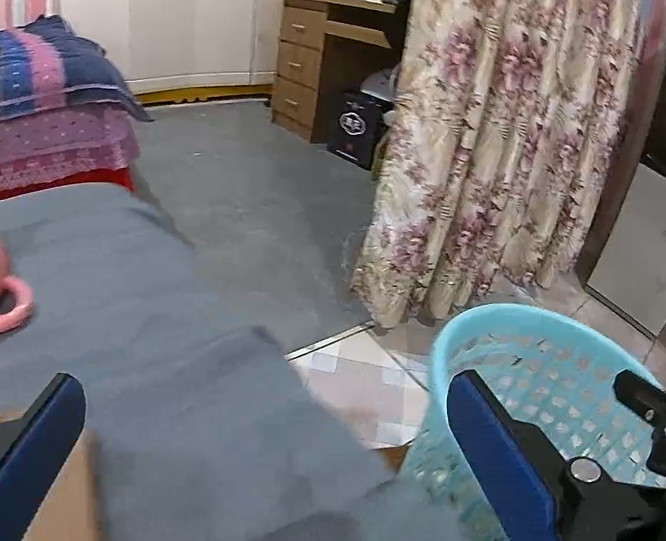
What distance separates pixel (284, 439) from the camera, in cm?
24.9 cm
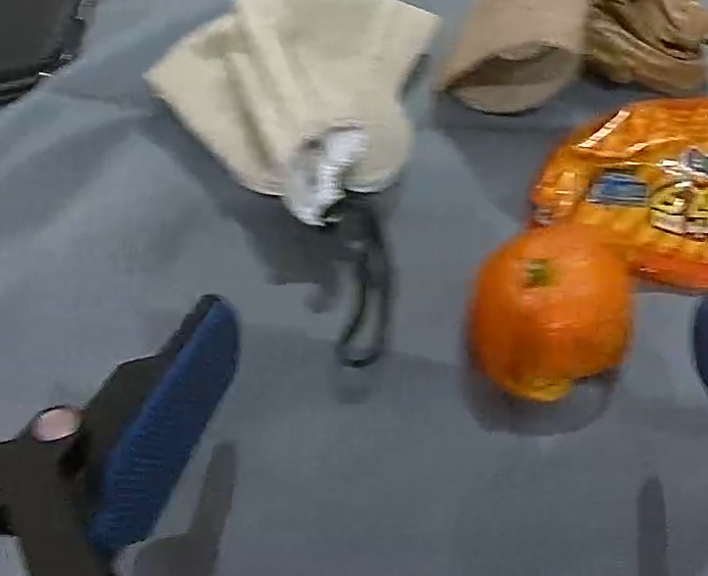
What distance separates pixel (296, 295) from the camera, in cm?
15.6 cm
